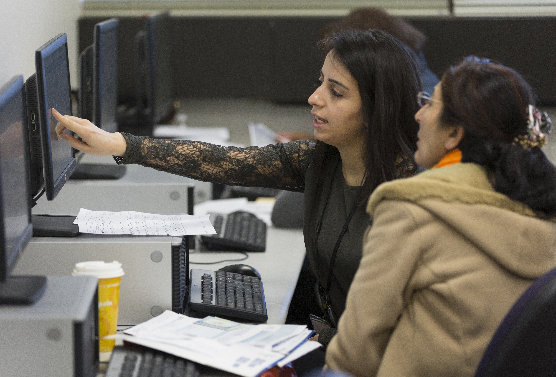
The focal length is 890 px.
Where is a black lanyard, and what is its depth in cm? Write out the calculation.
Position in the image: (332, 258)
Edge pixels: (328, 322), (338, 161)
Size in the image = √((338 − 328)² + (322 − 161)²) = 161 px
True size ≈ 35.2 cm
Distance = focal length × true size ÷ size in the image = 890 × 35.2 ÷ 161 = 194.6 cm
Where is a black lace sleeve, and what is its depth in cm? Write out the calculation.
Position in the image: (224, 161)
Edge pixels: (114, 157), (306, 167)
Size in the image = √((306 − 114)² + (167 − 157)²) = 192 px
True size ≈ 43.3 cm
Distance = focal length × true size ÷ size in the image = 890 × 43.3 ÷ 192 = 200.7 cm
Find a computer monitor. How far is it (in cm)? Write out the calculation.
Position in the image: (45, 123)
Edge pixels: (49, 200), (50, 39)
Size in the image = √((50 − 49)² + (200 − 39)²) = 161 px
True size ≈ 31.5 cm
Distance = focal length × true size ÷ size in the image = 890 × 31.5 ÷ 161 = 174.1 cm
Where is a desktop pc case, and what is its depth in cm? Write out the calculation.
Position in the image: (137, 262)
Edge pixels: (25, 250), (185, 282)
Size in the image = √((185 − 25)² + (282 − 250)²) = 163 px
True size ≈ 30.7 cm
Distance = focal length × true size ÷ size in the image = 890 × 30.7 ÷ 163 = 167.6 cm
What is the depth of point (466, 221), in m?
1.433
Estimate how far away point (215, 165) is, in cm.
199.6
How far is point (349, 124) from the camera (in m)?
1.905
